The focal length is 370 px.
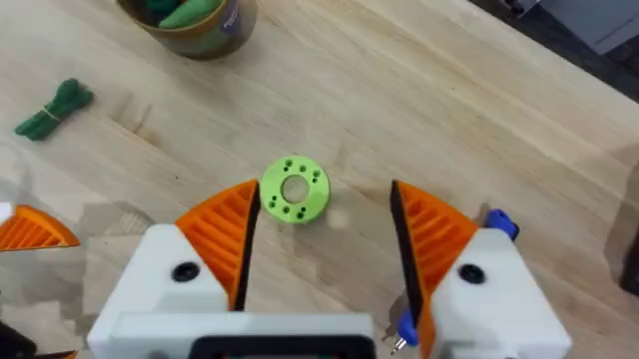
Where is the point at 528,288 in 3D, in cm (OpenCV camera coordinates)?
(6.2, 3.5, 11.1)

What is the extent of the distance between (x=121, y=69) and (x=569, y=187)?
2.090 feet

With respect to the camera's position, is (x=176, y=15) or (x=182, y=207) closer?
(x=176, y=15)

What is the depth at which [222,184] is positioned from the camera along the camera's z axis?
0.49m

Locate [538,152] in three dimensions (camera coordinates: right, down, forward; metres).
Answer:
(0.298, -0.032, 0.507)

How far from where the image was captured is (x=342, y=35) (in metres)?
0.51

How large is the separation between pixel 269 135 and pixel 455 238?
1.279 feet

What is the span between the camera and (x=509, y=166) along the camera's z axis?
1.653 feet

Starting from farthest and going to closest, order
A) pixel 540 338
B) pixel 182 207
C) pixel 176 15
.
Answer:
pixel 182 207 → pixel 176 15 → pixel 540 338

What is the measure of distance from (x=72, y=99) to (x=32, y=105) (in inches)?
2.60

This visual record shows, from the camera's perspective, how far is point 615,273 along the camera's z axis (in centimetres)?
49.6

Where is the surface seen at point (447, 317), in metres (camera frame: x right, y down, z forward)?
(0.034, 0.040, 0.102)

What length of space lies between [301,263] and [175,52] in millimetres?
325

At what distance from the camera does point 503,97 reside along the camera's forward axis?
51.1 centimetres

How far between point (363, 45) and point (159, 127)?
0.992ft

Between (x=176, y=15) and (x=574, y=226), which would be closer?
(x=176, y=15)

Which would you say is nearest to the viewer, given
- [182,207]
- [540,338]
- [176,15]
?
[540,338]

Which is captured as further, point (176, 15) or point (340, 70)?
point (340, 70)

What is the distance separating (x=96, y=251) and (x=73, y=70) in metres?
0.25

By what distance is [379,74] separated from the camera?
1.669 ft

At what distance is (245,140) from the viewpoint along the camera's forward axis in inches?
19.50

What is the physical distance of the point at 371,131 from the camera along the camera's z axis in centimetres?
50.2

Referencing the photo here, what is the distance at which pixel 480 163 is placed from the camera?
50.3 cm
